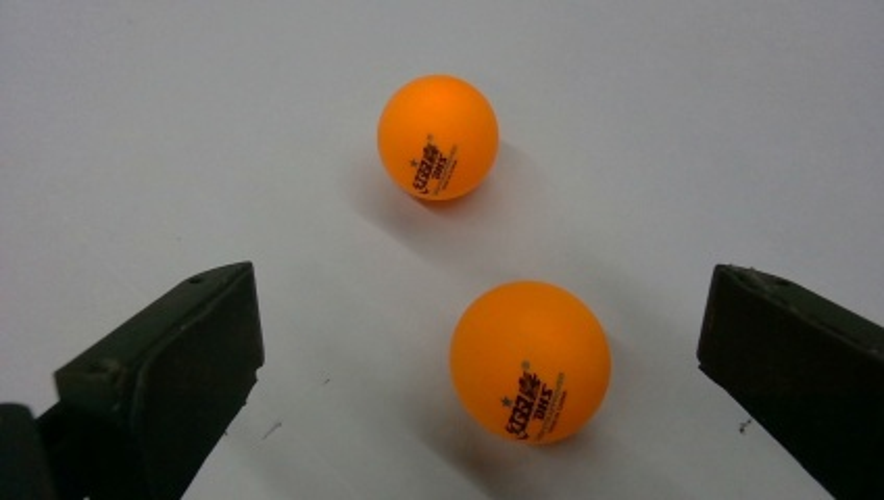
Measured side to side, is the orange ball at (x=436, y=123) larger than 1.6 cm? True or false? Answer: true
